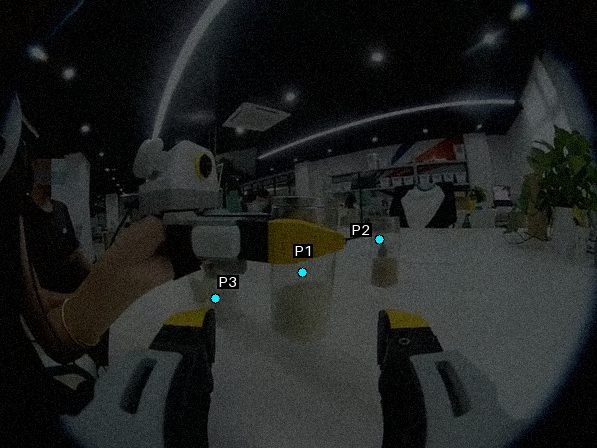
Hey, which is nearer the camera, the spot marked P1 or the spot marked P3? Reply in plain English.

The spot marked P1, by the look of it.

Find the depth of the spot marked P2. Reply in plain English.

Looks like 0.313 meters.

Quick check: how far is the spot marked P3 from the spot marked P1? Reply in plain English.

About 0.158 meters apart.

